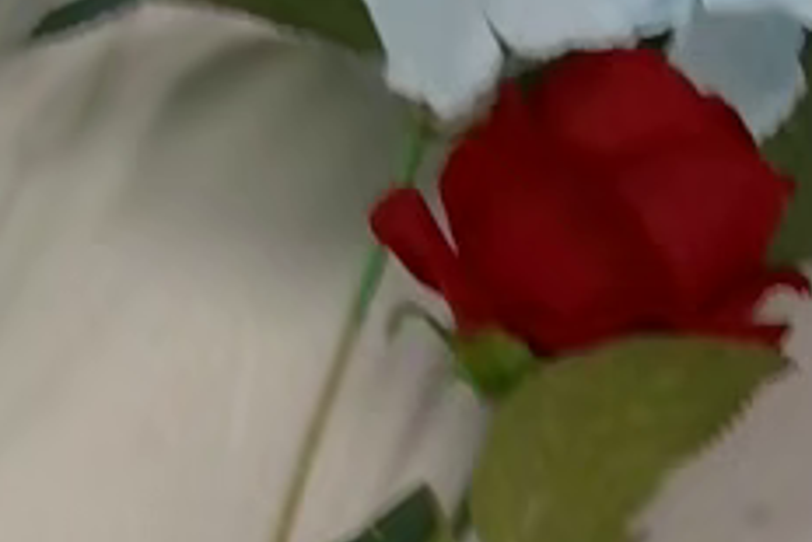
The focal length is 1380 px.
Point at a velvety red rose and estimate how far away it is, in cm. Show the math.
Position in the image: (621, 194)
Edges: (372, 216), (787, 190)
Apparent size = √((787 - 372)² + (216 - 190)²) = 416 px
Physical size ≈ 8.1 cm
Distance = focal length · physical size / apparent size = 1380 · 8.1 / 416 = 26.9 cm
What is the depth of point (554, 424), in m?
0.259
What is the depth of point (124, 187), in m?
0.387
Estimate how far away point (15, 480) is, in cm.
36.4
